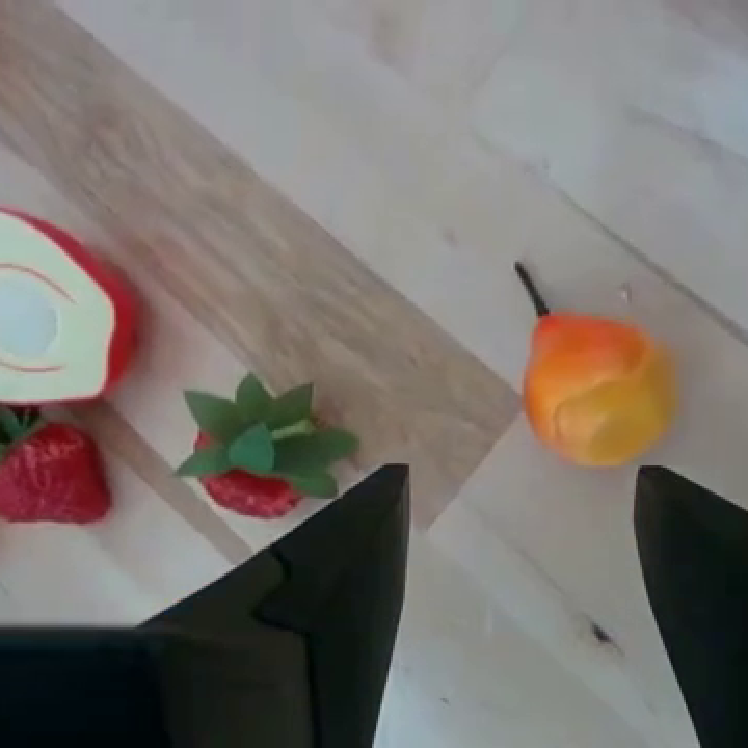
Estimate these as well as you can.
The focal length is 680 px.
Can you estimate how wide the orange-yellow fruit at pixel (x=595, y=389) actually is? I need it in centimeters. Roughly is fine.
3 centimeters
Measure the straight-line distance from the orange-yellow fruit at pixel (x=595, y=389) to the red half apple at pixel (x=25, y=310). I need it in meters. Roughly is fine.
0.16 meters
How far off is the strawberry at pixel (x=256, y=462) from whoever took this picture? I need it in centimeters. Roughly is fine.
16 centimeters
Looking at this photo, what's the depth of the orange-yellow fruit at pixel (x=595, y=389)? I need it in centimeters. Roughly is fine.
13 centimeters
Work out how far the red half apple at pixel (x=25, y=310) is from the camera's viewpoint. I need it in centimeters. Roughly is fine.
19 centimeters
